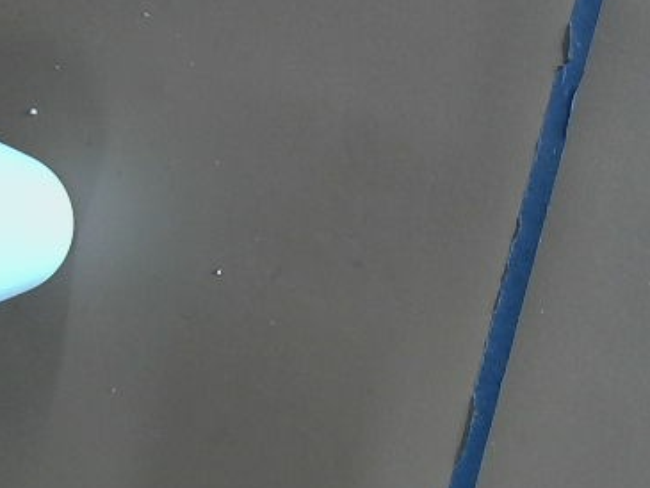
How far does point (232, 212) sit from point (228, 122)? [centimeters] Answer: Close to 3.6 centimeters.
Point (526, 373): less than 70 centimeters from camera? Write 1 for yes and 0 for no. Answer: 1
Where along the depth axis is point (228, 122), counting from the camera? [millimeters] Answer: 335 millimeters from the camera.
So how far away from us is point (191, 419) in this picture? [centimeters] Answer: That's 33.9 centimeters.
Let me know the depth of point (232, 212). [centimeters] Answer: Maybe 33.6 centimeters.
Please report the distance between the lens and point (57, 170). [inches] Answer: I'd say 13.7 inches.
